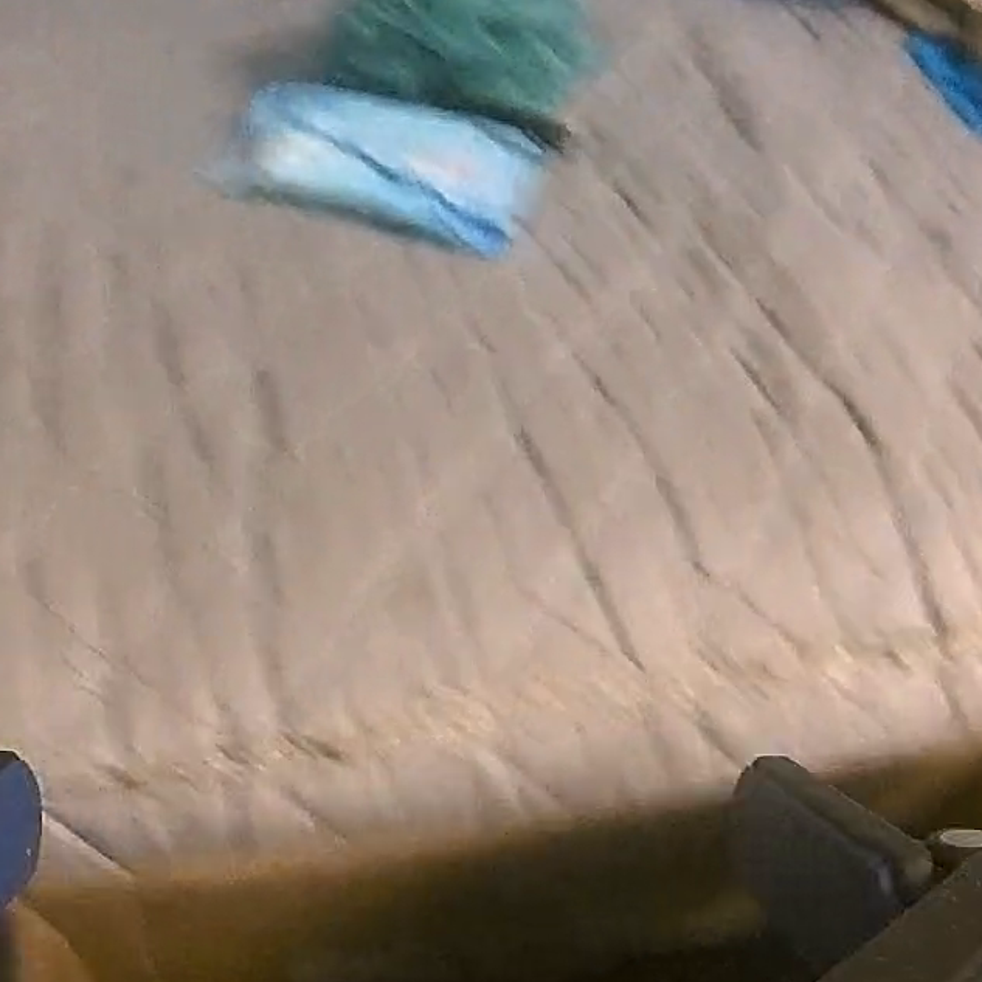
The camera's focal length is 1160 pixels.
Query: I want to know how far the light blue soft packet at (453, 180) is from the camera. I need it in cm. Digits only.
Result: 44.4
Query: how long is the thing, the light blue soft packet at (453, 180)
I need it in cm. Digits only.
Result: 12.6
